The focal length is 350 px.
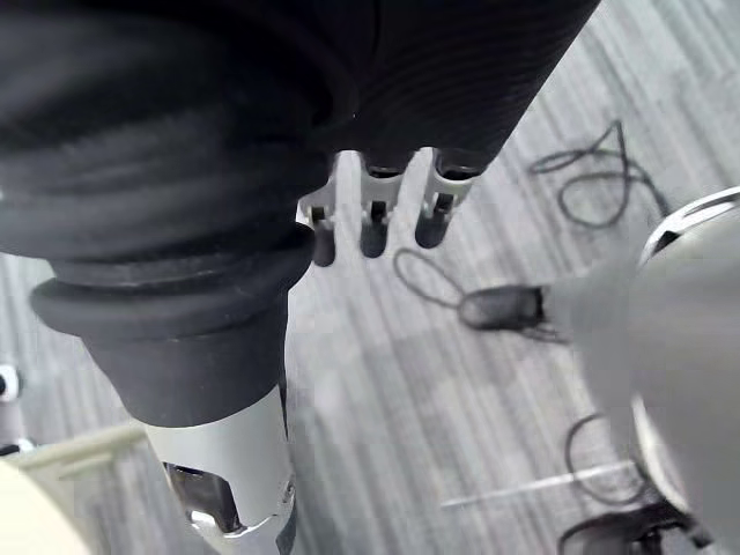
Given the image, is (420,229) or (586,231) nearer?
(420,229)

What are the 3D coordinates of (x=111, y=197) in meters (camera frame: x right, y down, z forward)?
(-0.031, -0.012, 0.043)

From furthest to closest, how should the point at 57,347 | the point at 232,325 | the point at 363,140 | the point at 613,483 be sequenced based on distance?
the point at 57,347, the point at 613,483, the point at 363,140, the point at 232,325

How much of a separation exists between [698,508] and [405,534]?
19.85 inches

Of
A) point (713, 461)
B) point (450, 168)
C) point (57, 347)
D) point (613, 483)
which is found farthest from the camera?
point (57, 347)

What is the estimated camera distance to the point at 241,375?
0.220ft

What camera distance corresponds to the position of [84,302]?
0.173ft

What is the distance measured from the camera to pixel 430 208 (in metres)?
0.149

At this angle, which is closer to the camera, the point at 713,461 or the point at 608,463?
the point at 713,461

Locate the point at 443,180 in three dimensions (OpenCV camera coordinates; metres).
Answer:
(0.031, -0.041, 0.129)

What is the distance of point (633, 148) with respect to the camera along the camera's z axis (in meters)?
0.544

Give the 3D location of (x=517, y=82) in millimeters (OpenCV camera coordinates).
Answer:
(30, -40, 67)

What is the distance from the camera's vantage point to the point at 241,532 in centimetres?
7.8

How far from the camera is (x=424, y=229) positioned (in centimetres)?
16.5

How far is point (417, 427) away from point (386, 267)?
281 millimetres

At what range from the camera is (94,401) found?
32.87 inches

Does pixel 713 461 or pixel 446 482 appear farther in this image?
pixel 446 482

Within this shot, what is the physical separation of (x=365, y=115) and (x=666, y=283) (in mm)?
203

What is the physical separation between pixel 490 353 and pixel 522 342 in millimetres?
50

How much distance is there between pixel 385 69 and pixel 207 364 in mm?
60

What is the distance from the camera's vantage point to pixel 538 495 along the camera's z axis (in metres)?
0.529

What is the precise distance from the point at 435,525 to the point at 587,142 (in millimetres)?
668

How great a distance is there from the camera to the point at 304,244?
2.58 inches
